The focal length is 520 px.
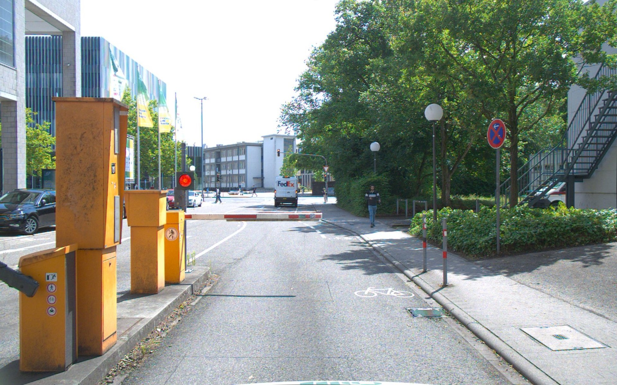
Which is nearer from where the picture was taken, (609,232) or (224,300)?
(224,300)

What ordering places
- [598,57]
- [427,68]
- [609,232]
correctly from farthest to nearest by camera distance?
[427,68]
[598,57]
[609,232]

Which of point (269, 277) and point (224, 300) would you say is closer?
point (224, 300)

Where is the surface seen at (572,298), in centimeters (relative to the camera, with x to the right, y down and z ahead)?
(345, 139, 690)

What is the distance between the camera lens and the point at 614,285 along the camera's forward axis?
24.1ft

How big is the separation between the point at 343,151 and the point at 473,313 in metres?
27.9

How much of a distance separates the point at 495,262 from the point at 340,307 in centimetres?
463

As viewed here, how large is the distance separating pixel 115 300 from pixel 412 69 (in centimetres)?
1299

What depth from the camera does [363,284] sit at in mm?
8537

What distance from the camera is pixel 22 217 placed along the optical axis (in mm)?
17257

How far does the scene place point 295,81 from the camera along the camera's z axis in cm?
5356

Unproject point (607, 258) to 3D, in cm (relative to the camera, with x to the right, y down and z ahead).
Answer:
(522, 117, 922)

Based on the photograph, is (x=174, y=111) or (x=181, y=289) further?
(x=174, y=111)

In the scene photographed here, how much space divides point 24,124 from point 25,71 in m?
2.11

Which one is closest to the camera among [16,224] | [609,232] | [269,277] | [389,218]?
[269,277]

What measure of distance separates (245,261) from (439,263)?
160 inches

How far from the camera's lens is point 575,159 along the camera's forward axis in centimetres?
1801

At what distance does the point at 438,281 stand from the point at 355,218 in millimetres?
17776

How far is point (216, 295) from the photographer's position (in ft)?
24.5

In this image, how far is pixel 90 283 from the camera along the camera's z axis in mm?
4307

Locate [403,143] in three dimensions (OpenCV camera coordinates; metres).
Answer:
(5.43, -2.67, 31.38)

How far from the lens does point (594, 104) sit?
18776 mm

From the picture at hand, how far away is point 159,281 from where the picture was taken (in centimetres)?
692
